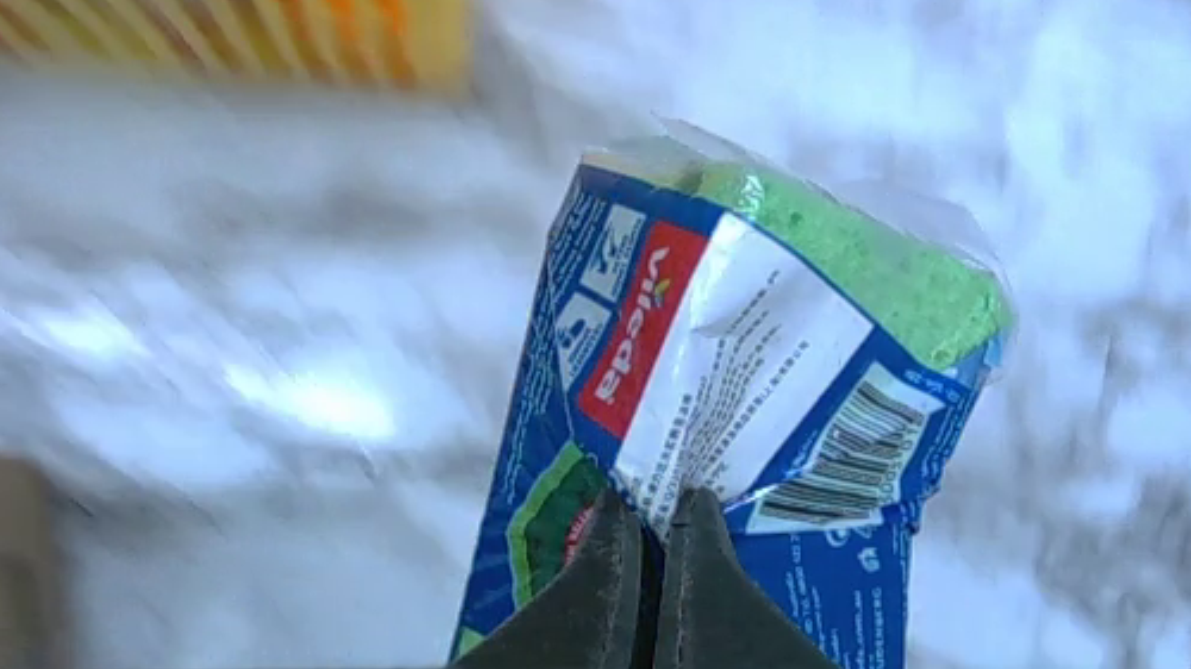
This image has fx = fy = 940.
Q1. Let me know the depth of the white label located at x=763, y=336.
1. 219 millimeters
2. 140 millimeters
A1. 2

